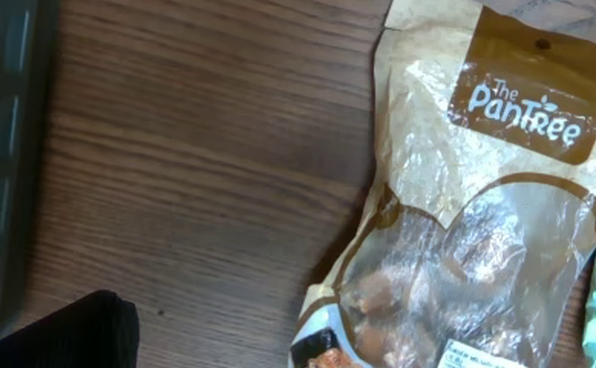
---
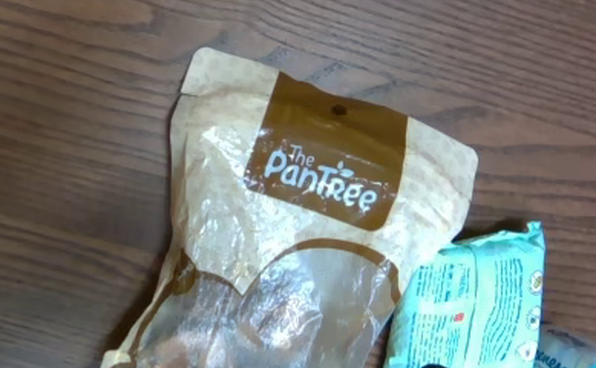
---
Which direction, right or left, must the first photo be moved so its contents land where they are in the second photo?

left

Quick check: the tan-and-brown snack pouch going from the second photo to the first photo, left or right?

right

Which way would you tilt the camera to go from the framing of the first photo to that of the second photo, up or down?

up

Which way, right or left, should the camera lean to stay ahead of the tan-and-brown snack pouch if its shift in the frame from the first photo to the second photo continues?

left

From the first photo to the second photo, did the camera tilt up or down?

up

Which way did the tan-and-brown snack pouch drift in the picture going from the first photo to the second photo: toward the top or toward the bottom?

toward the bottom

